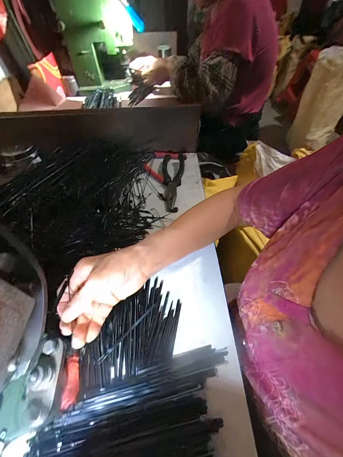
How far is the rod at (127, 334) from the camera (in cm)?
28.7
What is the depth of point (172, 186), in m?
0.473
